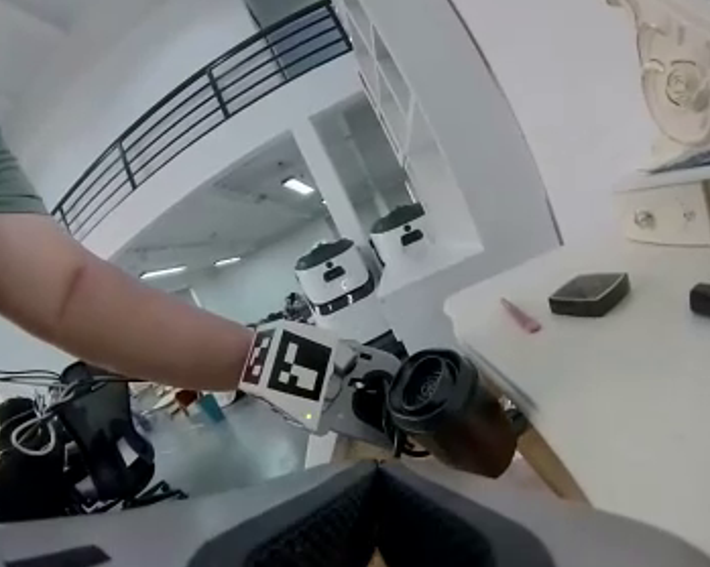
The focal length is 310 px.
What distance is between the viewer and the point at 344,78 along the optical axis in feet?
9.12

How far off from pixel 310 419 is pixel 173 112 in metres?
4.26

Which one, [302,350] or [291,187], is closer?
[302,350]

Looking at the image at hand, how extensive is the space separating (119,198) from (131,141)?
2.451 feet

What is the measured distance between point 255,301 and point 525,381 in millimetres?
6884

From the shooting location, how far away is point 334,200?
3.01 metres

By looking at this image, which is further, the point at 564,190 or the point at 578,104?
the point at 564,190

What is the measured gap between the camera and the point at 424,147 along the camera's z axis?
1458 mm

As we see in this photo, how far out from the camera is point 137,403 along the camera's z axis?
12.831 feet

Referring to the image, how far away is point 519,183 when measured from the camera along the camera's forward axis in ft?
2.76

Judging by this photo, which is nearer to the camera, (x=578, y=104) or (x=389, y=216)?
(x=578, y=104)

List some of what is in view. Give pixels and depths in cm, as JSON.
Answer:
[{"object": "hair dryer", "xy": [450, 405], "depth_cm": 18.2}]

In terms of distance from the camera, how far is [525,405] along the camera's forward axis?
196 mm

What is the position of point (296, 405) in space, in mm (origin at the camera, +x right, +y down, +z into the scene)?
(-54, 108, 260)

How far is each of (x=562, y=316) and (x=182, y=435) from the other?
392.1cm

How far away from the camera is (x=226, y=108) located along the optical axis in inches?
122.39

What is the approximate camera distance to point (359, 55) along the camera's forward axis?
142.0cm

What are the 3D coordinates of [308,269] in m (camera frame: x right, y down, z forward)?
(-0.360, -0.112, 2.372)
